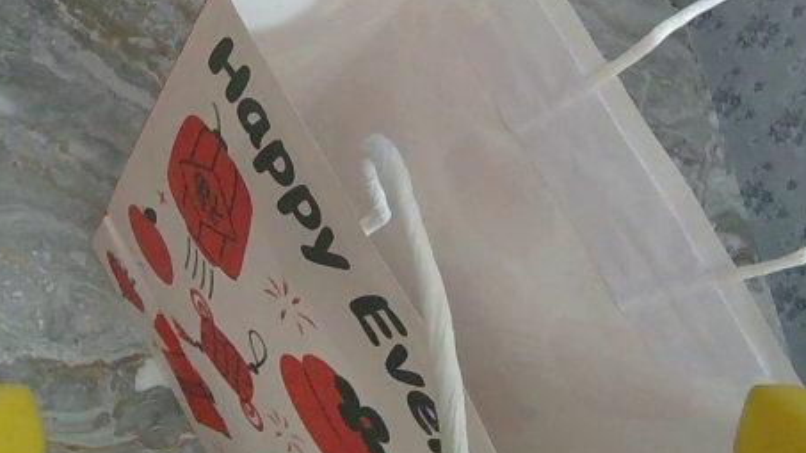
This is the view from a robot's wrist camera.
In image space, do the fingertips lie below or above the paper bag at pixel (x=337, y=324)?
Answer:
below
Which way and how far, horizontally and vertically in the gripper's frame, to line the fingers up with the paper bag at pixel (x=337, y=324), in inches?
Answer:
0.5 in left, 2.1 in down
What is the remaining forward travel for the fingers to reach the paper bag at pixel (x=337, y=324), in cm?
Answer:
8.8 cm
